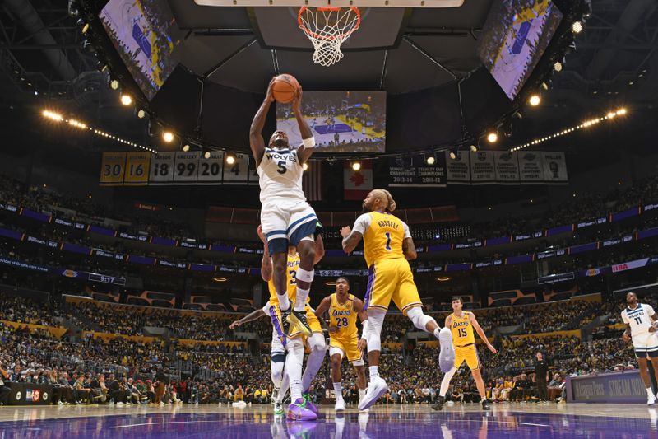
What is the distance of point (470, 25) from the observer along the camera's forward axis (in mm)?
14656

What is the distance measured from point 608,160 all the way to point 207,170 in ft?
92.8

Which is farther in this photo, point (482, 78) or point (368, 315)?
point (482, 78)

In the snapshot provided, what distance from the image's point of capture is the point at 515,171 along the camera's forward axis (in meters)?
30.6

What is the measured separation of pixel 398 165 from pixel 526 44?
43.6 feet

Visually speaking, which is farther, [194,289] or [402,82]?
[194,289]

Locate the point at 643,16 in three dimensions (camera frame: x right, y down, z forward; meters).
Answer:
(13.47, -8.66, 21.89)

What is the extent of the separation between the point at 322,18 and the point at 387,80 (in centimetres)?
404

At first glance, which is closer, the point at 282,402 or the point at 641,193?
the point at 282,402

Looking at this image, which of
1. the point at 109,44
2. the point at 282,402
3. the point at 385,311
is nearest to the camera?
the point at 385,311

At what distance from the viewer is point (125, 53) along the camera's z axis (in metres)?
12.7

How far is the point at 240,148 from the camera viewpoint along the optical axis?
16.8 m

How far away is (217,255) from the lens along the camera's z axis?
1618 inches

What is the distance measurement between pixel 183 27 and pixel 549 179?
80.3ft

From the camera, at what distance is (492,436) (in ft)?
9.31

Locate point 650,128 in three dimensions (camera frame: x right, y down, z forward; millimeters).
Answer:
(20946, -5900, 33344)

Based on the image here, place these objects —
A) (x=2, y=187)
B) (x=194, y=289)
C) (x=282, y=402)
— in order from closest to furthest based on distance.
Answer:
(x=282, y=402) < (x=2, y=187) < (x=194, y=289)

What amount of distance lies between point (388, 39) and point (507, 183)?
18.1 m

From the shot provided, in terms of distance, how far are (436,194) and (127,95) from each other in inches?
1224

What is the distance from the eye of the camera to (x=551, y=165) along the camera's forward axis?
31594 mm

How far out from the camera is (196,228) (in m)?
41.8

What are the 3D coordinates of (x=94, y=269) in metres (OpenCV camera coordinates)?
(-16.56, 3.55, 36.19)

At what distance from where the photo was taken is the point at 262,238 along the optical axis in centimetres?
532
